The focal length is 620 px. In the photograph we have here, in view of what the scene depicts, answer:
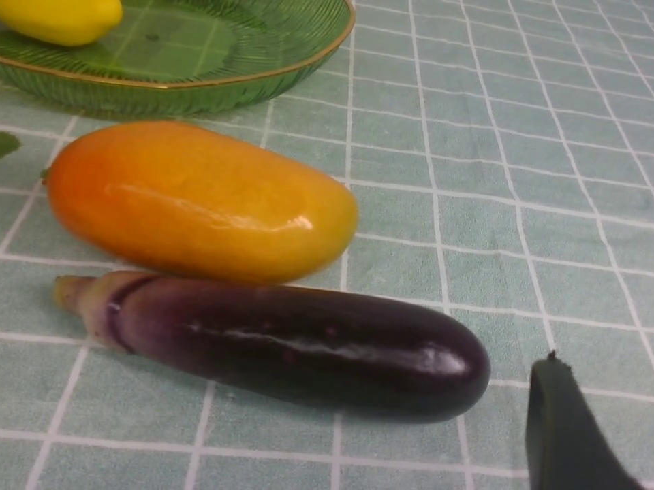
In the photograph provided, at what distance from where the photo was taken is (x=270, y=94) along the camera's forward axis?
349 millimetres

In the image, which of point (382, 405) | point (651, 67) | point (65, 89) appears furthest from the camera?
point (651, 67)

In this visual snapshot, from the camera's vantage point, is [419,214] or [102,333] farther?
[419,214]

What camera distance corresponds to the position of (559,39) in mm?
508

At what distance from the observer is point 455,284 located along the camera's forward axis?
285mm

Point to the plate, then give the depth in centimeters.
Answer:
(217, 86), 31.3 centimeters

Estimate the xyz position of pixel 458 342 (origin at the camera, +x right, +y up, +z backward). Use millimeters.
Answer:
(45, -34, -209)

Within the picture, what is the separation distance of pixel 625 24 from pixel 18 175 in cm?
51.3

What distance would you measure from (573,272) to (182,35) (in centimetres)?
29.1

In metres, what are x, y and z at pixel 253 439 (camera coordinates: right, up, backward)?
(-0.026, -0.068, -0.218)

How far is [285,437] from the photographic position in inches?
8.66

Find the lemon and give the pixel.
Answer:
(54,16)

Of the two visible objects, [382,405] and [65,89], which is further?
[65,89]

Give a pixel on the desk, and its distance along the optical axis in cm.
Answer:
(578, 170), 36.9 cm

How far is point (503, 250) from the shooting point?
307 mm

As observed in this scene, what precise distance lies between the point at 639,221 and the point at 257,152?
222 mm

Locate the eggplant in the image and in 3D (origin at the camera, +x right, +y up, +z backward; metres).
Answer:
(286, 354), at (-0.013, -0.035, -0.200)

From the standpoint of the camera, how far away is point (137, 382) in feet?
0.756

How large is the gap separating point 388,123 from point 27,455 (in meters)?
0.262

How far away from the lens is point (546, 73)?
0.458 metres

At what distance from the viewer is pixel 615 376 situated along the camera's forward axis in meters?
0.256

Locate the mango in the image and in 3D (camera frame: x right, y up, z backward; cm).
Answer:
(203, 201), at (-4.5, 1.6, -23.3)
